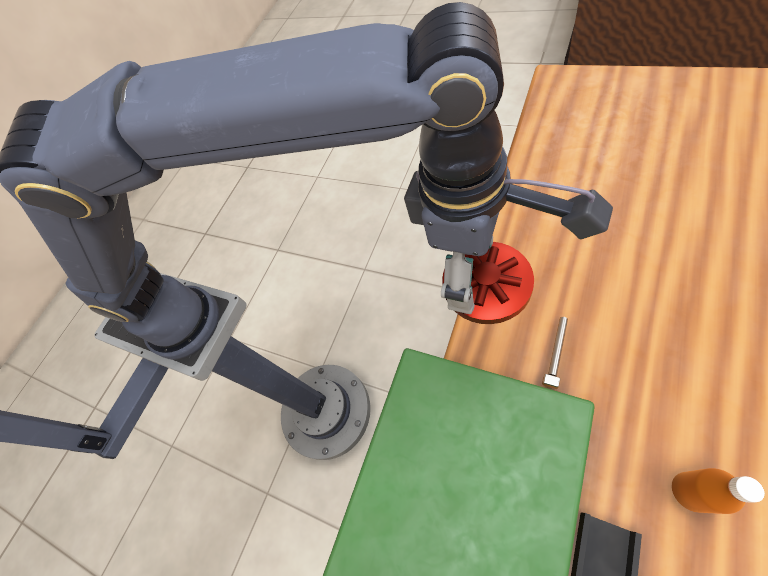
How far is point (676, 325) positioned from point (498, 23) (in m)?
2.52

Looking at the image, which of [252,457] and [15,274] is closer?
[252,457]

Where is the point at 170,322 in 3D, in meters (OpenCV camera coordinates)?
(-0.335, 0.054, 0.624)

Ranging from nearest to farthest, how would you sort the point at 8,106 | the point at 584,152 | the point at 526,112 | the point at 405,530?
the point at 405,530 → the point at 584,152 → the point at 526,112 → the point at 8,106

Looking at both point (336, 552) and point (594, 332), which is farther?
point (594, 332)

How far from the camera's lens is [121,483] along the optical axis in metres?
1.65

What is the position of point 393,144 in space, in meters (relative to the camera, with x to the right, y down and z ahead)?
(0.053, -0.800, 2.216)

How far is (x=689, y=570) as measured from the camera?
1.753 ft

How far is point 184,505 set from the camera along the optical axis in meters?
1.55

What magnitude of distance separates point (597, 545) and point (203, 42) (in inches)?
134.71

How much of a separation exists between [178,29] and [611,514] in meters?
3.31

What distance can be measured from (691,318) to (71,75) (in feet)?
9.42

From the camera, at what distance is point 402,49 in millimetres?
221

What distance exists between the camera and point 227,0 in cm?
288.3

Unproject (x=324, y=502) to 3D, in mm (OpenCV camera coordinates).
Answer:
(-216, 778, 1441)

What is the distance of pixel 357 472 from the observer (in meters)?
1.46

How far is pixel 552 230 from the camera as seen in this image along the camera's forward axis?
818 mm

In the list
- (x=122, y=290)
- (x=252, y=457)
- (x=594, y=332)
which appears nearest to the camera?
(x=122, y=290)

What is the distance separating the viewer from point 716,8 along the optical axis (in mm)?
1644

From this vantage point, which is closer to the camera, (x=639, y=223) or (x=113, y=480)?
(x=639, y=223)

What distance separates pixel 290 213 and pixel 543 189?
5.090 ft

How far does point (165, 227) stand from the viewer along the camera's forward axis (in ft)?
7.64

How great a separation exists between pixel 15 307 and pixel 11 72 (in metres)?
1.17
